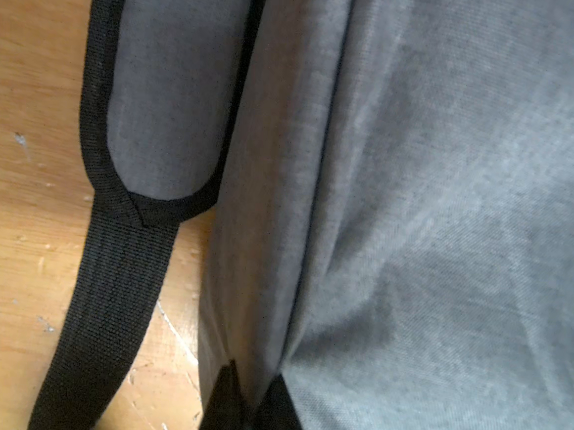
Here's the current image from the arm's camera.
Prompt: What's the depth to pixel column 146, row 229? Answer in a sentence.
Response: Relative to the camera, pixel column 146, row 229 sits at a depth of 126 millimeters.

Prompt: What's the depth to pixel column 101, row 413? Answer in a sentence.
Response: Relative to the camera, pixel column 101, row 413 sits at a depth of 140 millimeters.

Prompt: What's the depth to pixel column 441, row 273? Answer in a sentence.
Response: Relative to the camera, pixel column 441, row 273 sits at a depth of 94 millimeters.

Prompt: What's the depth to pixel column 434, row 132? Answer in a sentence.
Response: Relative to the camera, pixel column 434, row 132 sits at a depth of 81 millimeters.

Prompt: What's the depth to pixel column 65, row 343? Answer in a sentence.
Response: Relative to the camera, pixel column 65, row 343 sits at a depth of 129 millimeters.

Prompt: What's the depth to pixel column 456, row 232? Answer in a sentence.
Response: Relative to the camera, pixel column 456, row 232 sits at a depth of 90 millimeters.

